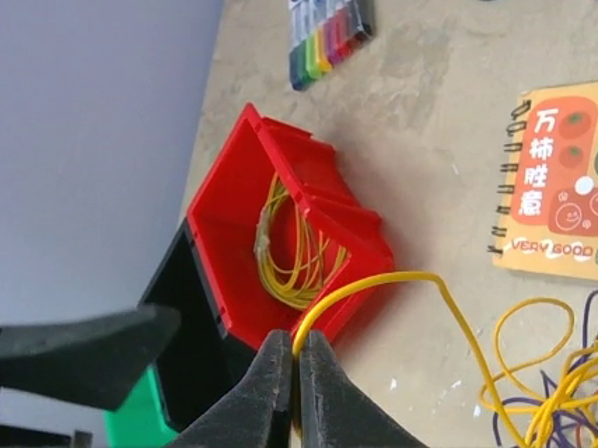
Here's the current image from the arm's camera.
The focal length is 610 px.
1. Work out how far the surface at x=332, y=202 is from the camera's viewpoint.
418 millimeters
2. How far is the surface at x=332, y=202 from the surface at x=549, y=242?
146 millimeters
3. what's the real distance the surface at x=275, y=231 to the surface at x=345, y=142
102 millimeters
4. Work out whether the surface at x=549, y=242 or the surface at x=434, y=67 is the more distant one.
the surface at x=434, y=67
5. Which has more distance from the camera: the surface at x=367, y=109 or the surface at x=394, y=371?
the surface at x=367, y=109
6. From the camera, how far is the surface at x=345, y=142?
511 millimeters
